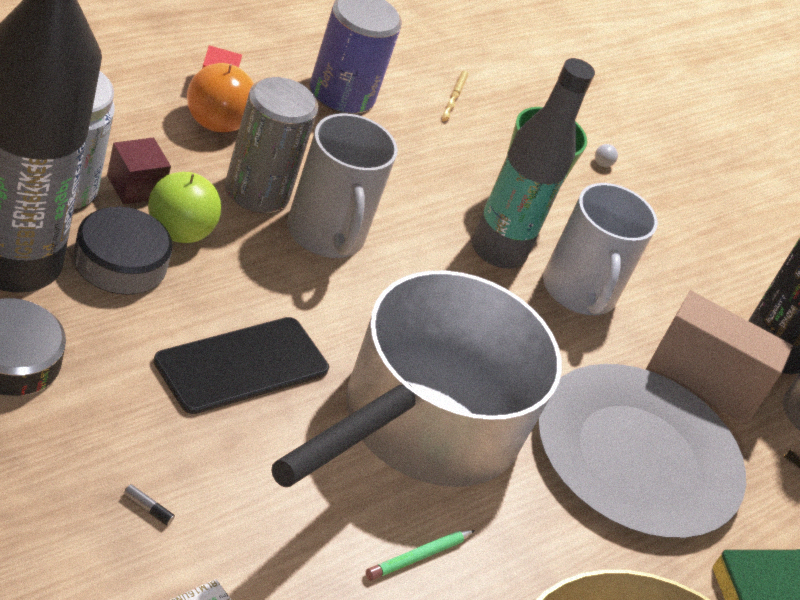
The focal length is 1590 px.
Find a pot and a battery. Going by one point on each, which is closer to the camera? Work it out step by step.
Pot: pixel (451, 365), depth: about 146.5 cm
Battery: pixel (149, 504), depth: about 125.3 cm
Comparison: 125.3 < 146.5
Answer: battery
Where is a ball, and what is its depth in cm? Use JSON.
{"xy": [606, 155], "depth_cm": 173.6}
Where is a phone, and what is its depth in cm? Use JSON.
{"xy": [240, 364], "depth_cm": 138.6}
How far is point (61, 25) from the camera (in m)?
1.216
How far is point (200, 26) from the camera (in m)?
1.729
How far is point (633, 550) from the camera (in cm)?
137.4
